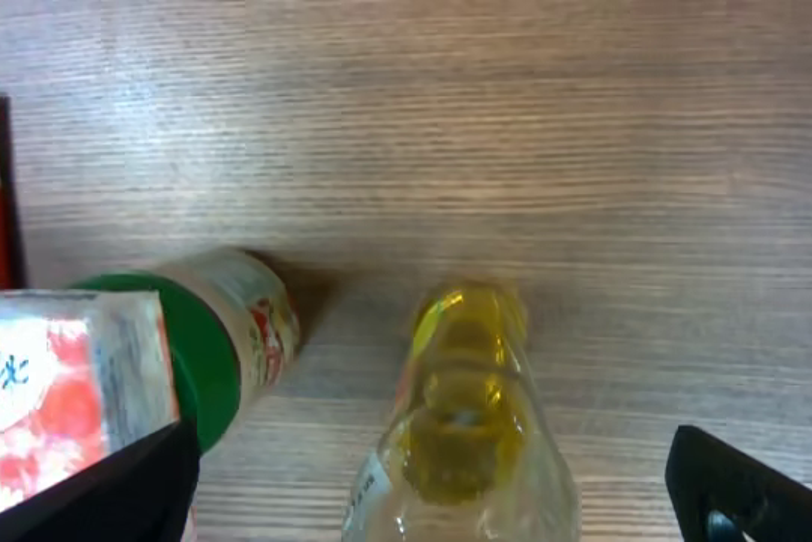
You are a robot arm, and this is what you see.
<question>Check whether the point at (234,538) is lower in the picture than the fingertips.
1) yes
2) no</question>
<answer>1</answer>
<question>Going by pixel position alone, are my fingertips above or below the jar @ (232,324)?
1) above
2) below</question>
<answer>2</answer>
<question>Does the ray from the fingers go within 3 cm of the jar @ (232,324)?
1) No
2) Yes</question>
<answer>1</answer>
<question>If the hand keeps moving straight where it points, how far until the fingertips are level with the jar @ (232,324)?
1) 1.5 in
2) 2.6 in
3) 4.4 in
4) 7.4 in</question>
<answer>2</answer>
